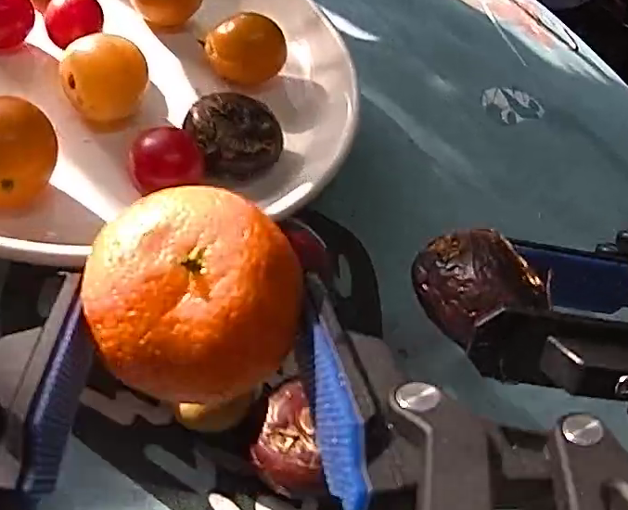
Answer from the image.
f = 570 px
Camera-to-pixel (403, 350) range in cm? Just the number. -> 22.7
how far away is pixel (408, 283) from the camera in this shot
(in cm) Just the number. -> 24.6
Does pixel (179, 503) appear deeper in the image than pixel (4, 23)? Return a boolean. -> false
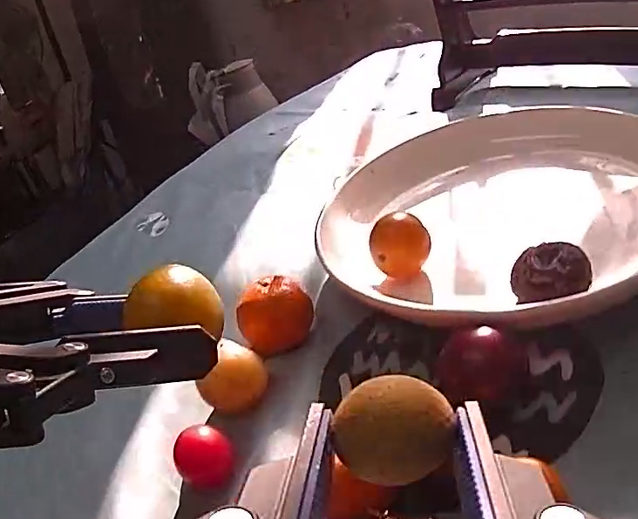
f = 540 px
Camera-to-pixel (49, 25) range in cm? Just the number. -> 190.7
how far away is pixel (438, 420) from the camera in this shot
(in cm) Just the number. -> 10.7
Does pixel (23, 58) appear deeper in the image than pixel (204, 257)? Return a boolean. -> true
